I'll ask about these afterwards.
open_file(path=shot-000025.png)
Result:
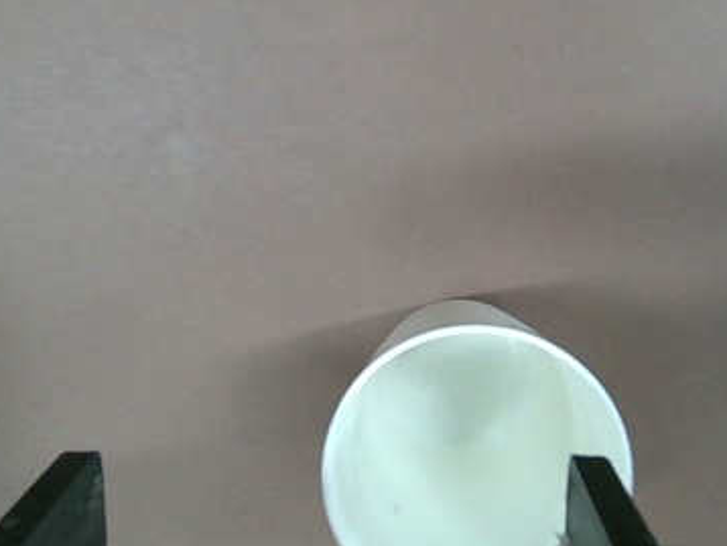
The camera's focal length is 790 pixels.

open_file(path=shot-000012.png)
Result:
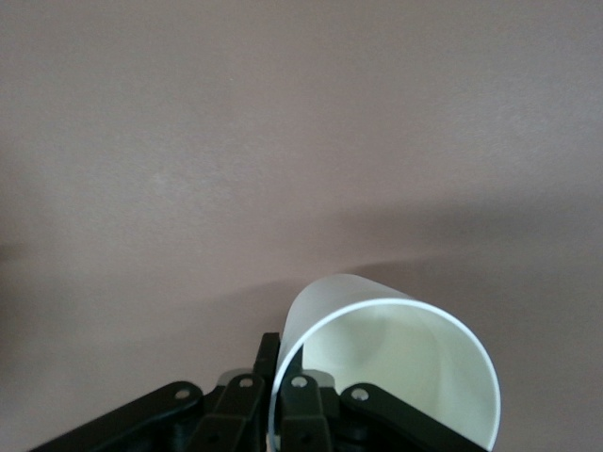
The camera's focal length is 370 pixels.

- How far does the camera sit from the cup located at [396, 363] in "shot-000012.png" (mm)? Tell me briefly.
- The cup located at [396, 363] in "shot-000012.png" has a depth from the camera of 191 millimeters.
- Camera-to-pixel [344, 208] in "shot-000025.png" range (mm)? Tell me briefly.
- The estimated depth of pixel [344, 208] in "shot-000025.png" from the camera is 272 millimeters.
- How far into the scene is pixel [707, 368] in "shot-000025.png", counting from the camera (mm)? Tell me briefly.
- Seen from the camera, pixel [707, 368] in "shot-000025.png" lies at a depth of 273 millimeters.
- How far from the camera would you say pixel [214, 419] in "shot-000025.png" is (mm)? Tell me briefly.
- Pixel [214, 419] in "shot-000025.png" has a depth from the camera of 287 millimeters.
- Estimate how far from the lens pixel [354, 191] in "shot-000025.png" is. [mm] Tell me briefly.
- The z-distance from the camera to pixel [354, 191] in "shot-000025.png" is 271 millimeters.
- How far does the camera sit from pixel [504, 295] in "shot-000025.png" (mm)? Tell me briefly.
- Measured from the camera, pixel [504, 295] in "shot-000025.png" is 273 millimeters away.
